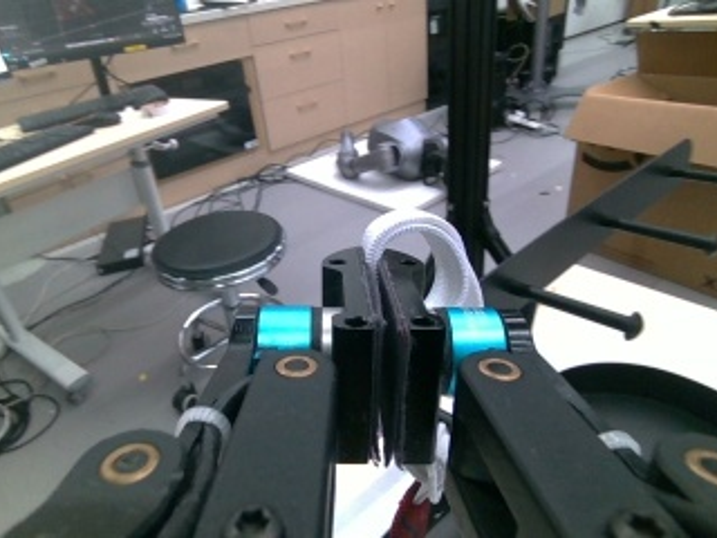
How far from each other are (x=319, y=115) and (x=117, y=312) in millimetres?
1698

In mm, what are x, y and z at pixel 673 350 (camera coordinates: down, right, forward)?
(69, 262, 425)

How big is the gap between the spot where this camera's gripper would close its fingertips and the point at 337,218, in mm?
2033

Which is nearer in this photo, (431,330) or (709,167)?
(431,330)

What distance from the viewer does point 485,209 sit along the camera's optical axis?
1.37 metres

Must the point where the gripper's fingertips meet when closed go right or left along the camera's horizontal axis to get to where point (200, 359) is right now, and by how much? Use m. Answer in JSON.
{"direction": "left", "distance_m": 0.445}

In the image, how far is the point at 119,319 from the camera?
1.60 meters

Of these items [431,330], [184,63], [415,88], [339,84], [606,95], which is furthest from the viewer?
[415,88]

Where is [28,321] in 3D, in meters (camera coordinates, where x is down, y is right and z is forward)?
(0.187, -1.169, 1.620)

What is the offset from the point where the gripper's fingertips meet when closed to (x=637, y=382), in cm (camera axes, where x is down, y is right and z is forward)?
(7.2, 19.1, 23.8)

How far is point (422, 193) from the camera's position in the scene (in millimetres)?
2162

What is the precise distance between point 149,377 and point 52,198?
2.115 feet

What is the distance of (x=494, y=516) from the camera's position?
0.07 meters

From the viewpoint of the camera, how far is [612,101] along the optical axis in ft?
4.68

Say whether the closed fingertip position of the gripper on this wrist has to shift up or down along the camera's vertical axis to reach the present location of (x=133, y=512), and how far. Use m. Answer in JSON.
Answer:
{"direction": "down", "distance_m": 0.018}

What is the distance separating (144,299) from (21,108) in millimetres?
929

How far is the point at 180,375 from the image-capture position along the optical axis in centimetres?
134.1

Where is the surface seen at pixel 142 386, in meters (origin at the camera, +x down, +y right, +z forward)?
(0.330, -0.605, 1.311)

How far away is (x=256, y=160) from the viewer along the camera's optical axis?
8.666ft

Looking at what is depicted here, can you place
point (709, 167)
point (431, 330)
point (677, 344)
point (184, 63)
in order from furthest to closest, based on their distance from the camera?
point (184, 63)
point (709, 167)
point (677, 344)
point (431, 330)

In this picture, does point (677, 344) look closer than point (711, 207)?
Yes

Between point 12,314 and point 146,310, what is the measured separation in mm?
400

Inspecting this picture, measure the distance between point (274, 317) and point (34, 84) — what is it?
2.25 metres

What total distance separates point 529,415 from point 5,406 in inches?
61.87

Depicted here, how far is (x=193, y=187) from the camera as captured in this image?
2443mm

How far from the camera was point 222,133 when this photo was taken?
248.4cm

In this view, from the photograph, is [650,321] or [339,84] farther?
[339,84]
